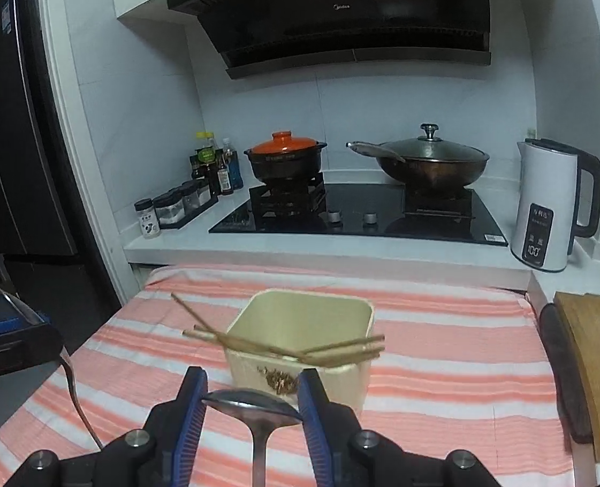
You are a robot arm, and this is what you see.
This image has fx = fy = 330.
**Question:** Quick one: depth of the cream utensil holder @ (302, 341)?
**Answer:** The camera is 440 mm from the cream utensil holder @ (302, 341).

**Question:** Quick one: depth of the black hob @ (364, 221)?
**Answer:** The camera is 752 mm from the black hob @ (364, 221).

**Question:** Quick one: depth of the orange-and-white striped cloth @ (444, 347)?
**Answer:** The camera is 450 mm from the orange-and-white striped cloth @ (444, 347).

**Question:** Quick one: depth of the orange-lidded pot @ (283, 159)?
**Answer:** The camera is 846 mm from the orange-lidded pot @ (283, 159).

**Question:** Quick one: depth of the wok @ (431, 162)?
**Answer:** The camera is 674 mm from the wok @ (431, 162).

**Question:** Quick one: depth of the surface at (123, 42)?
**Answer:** The camera is 760 mm from the surface at (123, 42).

